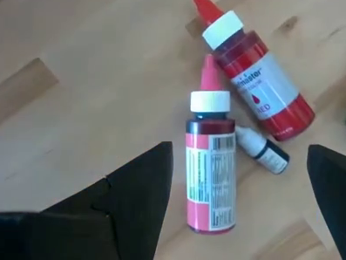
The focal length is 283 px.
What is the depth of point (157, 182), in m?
0.085
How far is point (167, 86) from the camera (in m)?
0.210
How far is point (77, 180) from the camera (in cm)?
20.3
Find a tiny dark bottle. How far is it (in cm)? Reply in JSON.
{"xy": [266, 153], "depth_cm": 20.4}
